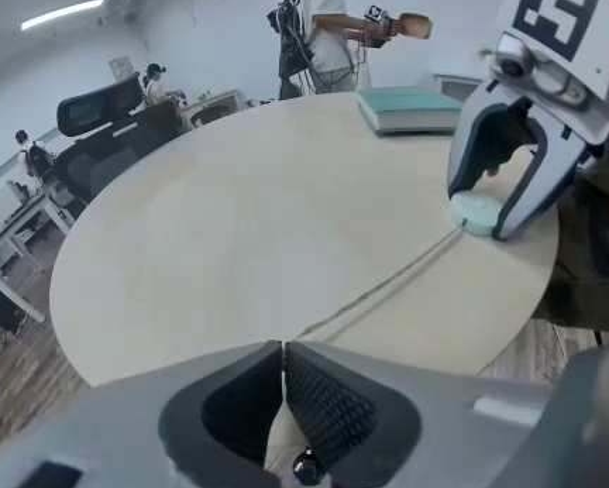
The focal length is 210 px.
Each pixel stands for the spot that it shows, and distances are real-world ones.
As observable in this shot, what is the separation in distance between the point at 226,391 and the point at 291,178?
247mm

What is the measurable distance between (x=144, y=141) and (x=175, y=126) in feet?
0.549

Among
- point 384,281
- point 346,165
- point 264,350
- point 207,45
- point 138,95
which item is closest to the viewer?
point 264,350

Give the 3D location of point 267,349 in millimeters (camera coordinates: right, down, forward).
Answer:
(-19, 55, 103)

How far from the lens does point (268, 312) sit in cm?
14.0

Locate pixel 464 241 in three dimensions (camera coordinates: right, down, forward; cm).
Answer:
(13.0, -0.1, 15.4)

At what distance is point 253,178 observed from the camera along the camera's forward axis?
0.286 meters

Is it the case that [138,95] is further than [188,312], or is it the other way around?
[138,95]

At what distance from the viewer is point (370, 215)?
0.194 metres

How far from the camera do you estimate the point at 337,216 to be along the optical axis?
19.8 cm

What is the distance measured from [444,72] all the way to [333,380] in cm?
270.8

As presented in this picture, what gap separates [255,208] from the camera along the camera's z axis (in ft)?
0.758

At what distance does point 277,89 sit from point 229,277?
3.125 meters

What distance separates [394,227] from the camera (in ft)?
0.582

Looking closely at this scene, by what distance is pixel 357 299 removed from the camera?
0.137 m

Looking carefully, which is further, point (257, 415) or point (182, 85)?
point (182, 85)

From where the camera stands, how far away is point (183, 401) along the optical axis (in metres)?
0.048

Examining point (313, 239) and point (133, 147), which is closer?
point (313, 239)

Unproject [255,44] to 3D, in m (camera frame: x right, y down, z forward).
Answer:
(-0.573, -2.607, 2.082)

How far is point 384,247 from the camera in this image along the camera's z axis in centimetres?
16.4

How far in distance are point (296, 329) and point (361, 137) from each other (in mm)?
325

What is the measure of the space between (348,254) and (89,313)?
10.33 inches

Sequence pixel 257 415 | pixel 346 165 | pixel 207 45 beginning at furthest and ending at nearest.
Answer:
pixel 207 45
pixel 346 165
pixel 257 415
